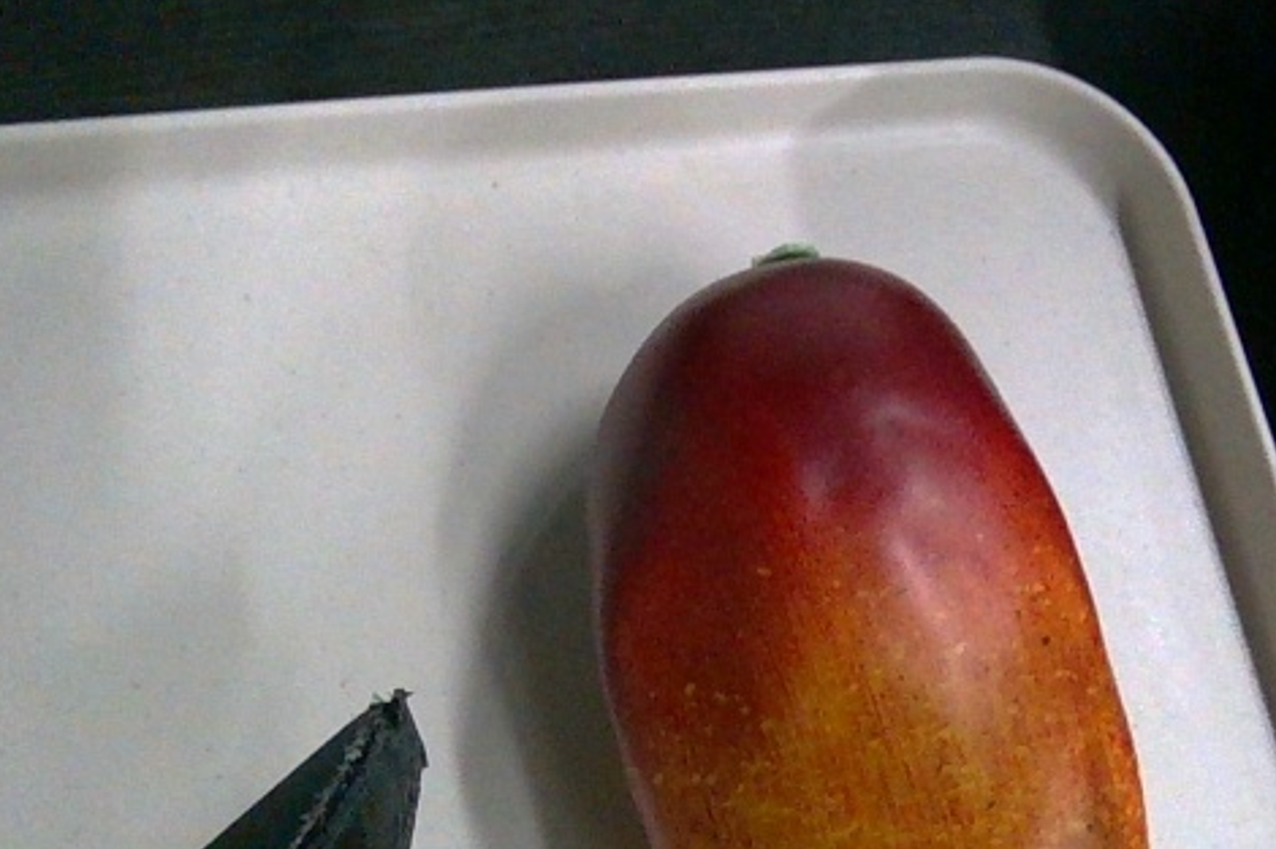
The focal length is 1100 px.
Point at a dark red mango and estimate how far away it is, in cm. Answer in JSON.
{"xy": [867, 660], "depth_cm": 10.8}
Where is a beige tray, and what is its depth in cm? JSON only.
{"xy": [185, 337], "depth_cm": 17.0}
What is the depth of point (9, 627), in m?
0.15
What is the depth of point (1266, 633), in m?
0.17
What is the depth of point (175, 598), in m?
0.16
